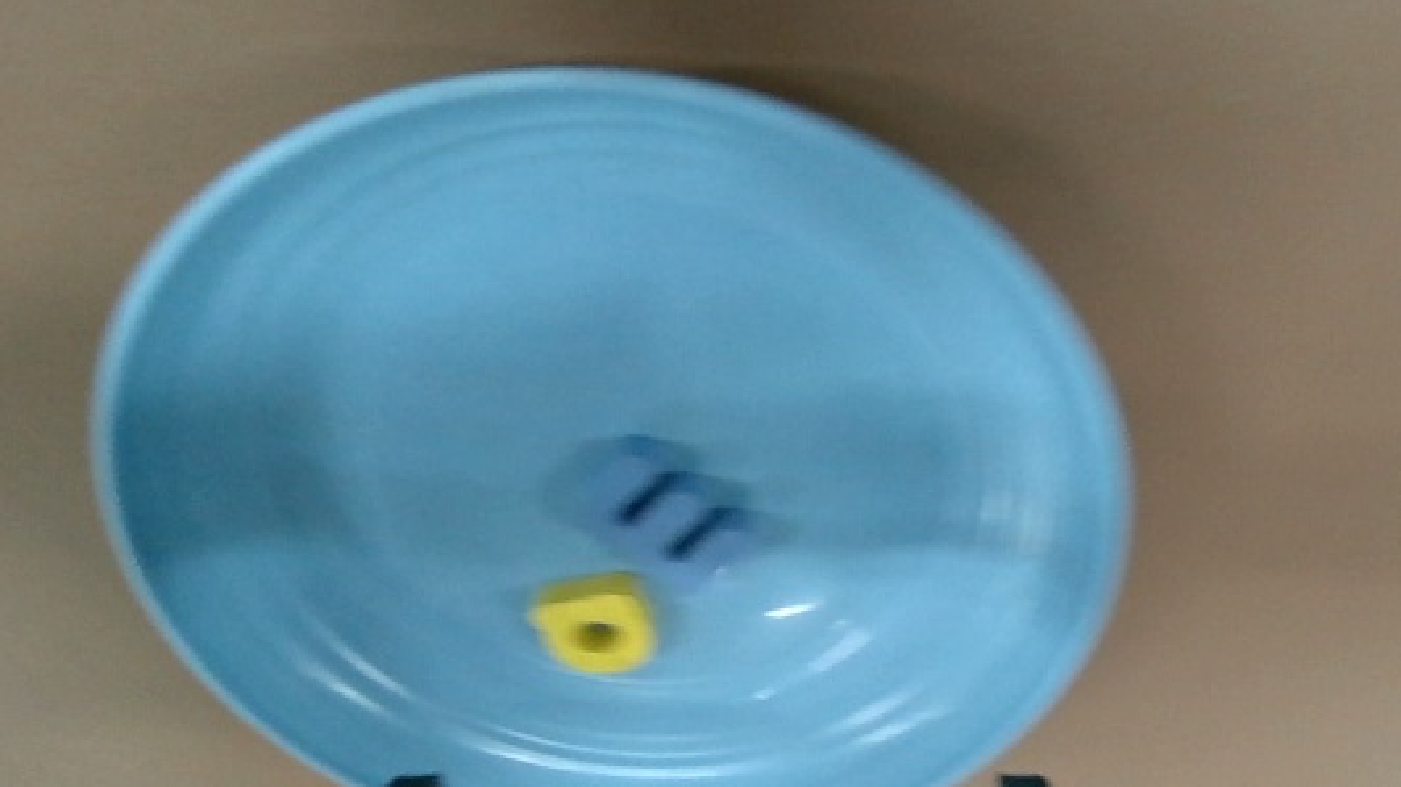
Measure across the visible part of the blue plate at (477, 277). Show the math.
Physical span ≈ 19.2 cm
Edge pixels: (95, 407), (1129, 521)
Apparent span = sqrt((1129 - 95)^2 + (521 - 407)^2) = 1040 px
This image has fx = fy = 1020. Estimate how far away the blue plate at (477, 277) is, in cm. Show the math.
Depth = focal length * physical span / apparent span = 1020 * 19.2 / 1040 = 18.8 cm
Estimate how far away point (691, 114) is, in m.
0.167
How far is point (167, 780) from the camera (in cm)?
27.6
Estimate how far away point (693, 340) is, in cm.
19.9
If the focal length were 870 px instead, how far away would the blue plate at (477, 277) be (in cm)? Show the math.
Depth = focal length * physical span / apparent span = 870 * 19.2 / 1040 = 16.1 cm
